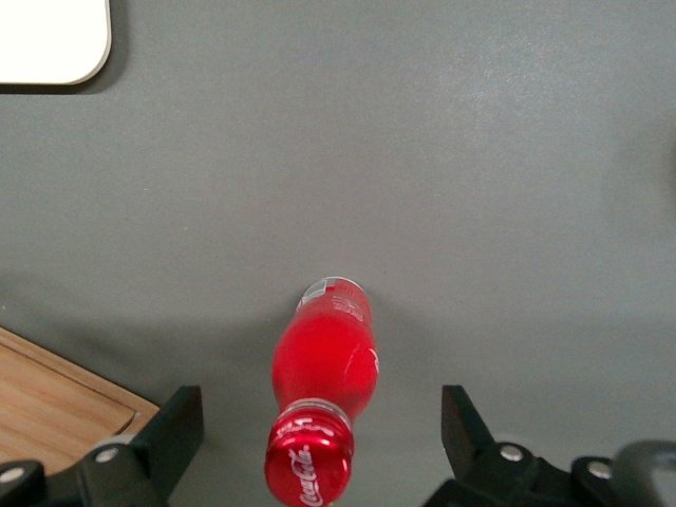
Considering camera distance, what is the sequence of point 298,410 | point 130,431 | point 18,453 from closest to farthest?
point 298,410 < point 18,453 < point 130,431

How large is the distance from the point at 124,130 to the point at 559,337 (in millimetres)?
363

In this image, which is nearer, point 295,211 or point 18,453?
point 18,453

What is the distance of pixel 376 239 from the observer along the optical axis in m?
0.30

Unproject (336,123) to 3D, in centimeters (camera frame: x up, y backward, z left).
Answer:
(9.5, -29.3, 0.5)

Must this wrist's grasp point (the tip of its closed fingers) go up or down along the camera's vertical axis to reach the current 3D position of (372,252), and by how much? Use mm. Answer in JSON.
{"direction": "up", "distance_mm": 54}

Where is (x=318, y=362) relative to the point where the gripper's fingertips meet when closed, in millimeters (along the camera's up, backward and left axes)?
(10, -7, 0)

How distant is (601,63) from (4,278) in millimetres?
469

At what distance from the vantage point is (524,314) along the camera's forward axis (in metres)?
0.31

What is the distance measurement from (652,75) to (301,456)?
0.35 m

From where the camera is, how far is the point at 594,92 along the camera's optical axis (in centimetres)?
29.2

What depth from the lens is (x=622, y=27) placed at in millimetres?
287

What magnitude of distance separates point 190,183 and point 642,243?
1.125 feet

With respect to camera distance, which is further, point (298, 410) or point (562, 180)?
point (562, 180)

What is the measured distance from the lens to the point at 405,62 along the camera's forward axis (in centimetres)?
28.8

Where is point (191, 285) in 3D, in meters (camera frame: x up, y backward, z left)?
(-0.024, -0.308, 0.114)

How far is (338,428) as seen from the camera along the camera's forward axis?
0.12 meters

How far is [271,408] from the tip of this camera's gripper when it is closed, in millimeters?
186

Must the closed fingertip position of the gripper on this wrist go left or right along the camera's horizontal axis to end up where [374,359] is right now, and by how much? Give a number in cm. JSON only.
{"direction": "right", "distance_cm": 2.4}

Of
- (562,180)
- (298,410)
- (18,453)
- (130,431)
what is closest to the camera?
(298,410)

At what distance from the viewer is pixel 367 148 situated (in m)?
0.30

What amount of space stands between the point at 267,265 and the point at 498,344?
0.19 m

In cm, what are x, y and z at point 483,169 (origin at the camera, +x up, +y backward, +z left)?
(6.2, -29.8, -10.3)

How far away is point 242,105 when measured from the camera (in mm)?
291

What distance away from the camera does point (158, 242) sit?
0.995 ft

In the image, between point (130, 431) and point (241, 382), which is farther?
point (241, 382)

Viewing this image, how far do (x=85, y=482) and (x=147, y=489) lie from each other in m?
0.02
